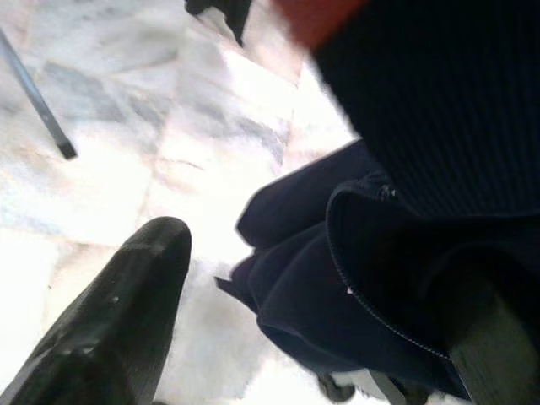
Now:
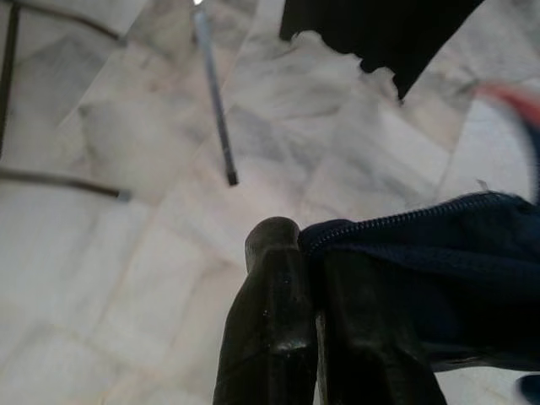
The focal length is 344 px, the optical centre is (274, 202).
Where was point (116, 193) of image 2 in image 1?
out of view
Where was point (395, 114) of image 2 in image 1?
[237, 53]
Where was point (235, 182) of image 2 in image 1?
[73, 154]
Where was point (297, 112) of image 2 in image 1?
[130, 63]
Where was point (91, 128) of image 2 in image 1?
out of view
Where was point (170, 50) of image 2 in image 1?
out of view
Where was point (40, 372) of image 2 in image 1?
out of view
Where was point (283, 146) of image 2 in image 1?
[121, 103]
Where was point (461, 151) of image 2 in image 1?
[304, 83]
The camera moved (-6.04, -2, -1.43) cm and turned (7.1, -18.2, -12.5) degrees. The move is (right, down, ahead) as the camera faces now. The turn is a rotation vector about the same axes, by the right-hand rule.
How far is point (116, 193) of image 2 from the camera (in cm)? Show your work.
In image 1: out of view, so can't triangulate
Depth ≈ 73.0 cm
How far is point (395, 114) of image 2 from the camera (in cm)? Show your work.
In image 1: (237, 53)
Lens distortion: small
Without the rotation = (237, 53) rotated by (-7.1, 18.2, 12.5) degrees = (374, 105)
Parallax in x = 374 − 395 = -21 px
Pixels from centre = 374 − 274 = 100 px
Depth = (focal length × move right − pixels from centre × move ahead) / parallax = (344 × (-6.04) − 100 × (-1.43)) / (-21) = (-2077.76 − (-143)) / (-21) = -1934.76 / (-21) = 92.1 cm
